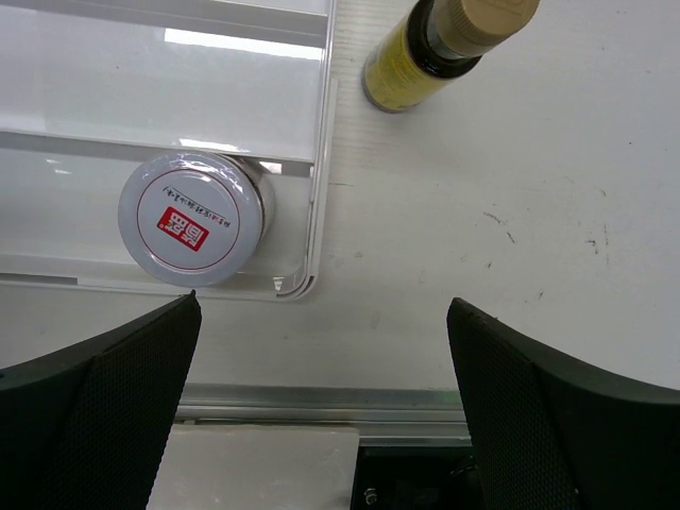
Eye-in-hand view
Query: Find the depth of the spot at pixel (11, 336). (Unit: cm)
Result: roughly 28.7cm
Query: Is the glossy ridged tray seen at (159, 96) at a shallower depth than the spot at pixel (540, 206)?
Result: yep
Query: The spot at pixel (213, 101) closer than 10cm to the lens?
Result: nope
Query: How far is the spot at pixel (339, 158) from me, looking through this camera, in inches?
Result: roughly 11.2in
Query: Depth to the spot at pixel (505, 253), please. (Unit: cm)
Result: roughly 31.2cm
